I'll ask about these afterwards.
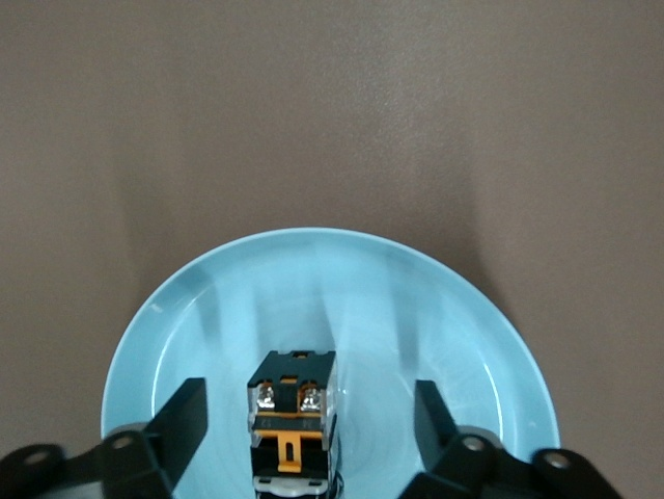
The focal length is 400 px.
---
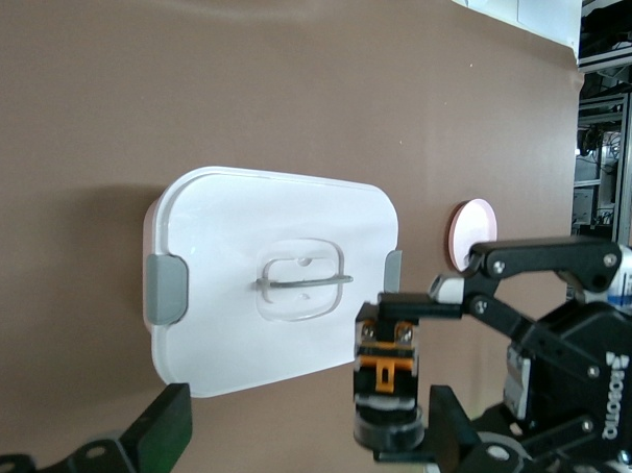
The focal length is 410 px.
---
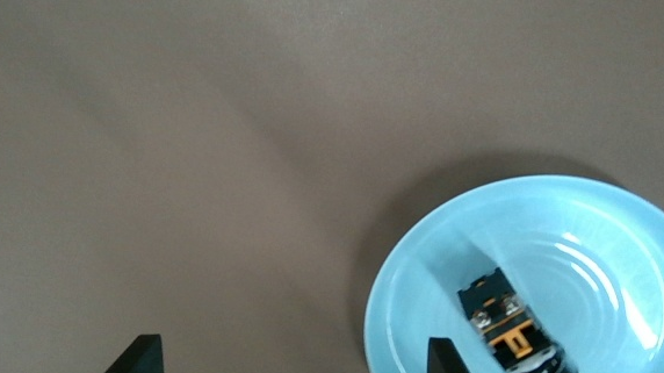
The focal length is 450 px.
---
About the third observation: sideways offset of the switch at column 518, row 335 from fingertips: 11.1 centimetres right
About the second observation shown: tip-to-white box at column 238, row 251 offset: 9.0 centimetres left, 4.3 centimetres up and 25.7 centimetres forward
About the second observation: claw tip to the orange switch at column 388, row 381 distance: 3.6 centimetres
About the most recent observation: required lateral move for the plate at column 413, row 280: right
